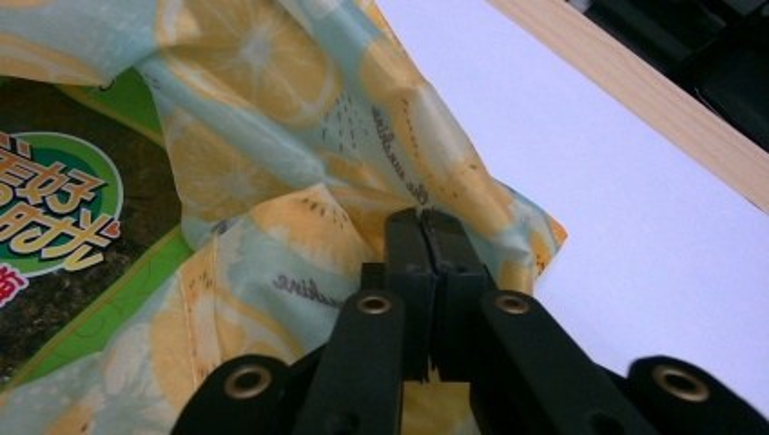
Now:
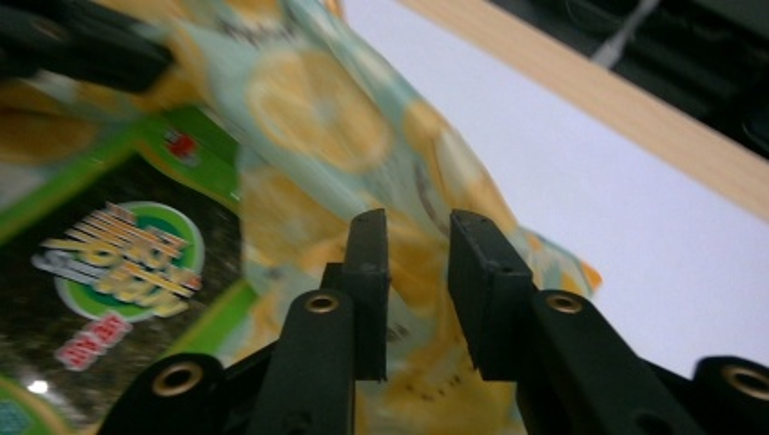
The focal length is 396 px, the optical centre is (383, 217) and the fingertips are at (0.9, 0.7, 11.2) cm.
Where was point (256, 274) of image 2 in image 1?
[193, 227]
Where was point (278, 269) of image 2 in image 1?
[222, 223]
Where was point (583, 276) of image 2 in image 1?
[550, 232]
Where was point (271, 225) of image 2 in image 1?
[208, 177]
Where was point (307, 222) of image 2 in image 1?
[252, 174]
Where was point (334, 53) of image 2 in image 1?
out of view
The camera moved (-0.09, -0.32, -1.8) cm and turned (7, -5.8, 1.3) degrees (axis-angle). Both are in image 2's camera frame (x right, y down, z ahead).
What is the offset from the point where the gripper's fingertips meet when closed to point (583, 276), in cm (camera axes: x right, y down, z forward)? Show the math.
In image 1: (550, 232)
Lens distortion: small
Corrected for the turn = (550, 232) rotated by (-7, 5.8, -1.3) degrees = (603, 278)
Parallax in x = 603 - 583 = 20 px
Pixels from centre = 603 - 383 = 220 px
Depth = (focal length · move right - pixels from centre · move ahead) / parallax = (396 · (-0.09) - 220 · (-1.8)) / 20 = (-35.64 - (-396)) / 20 = 360.36 / 20 = 18.0 cm
Right of the camera = (x - centre x) · depth / focal length = (583 - 383) · 18.0 / 396 = 9.1 cm
Down from the camera = (y - centre y) · depth / focal length = (276 - 217) · 18.0 / 396 = 2.7 cm
From the fingertips = (right, down, depth) - fingertips = (9.1, 2.7, 18.0) - (0.9, 0.7, 11.2) = (8.2, 2.0, 6.8) cm
Between the fingers? no
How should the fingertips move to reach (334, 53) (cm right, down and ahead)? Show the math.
In image 1: out of view, so can't triangulate
Estimated depth ≈ 14.4 cm
Right of the camera = (x - centre x) · depth / focal length = (334 - 383) · 14.4 / 396 = -1.8 cm
Down from the camera = (y - centre y) · depth / focal length = (53 - 217) · 14.4 / 396 = -6.0 cm
From the fingertips = (right, down, depth) - fingertips = (-1.8, -6.0, 14.4) - (0.9, 0.7, 11.2) = (-2.7, -6.7, 3.2) cm
Between the fingers? no
